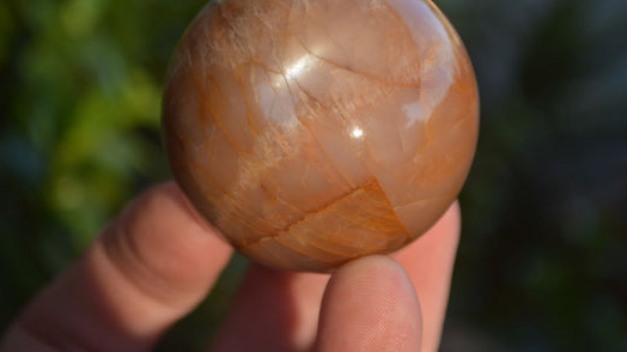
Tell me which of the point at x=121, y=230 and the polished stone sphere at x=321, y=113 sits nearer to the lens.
The polished stone sphere at x=321, y=113.

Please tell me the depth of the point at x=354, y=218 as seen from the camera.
20.1 centimeters.

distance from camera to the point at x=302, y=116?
19.5 centimeters.

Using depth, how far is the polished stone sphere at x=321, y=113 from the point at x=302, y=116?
0.3 centimeters.

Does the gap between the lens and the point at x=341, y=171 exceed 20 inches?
No.

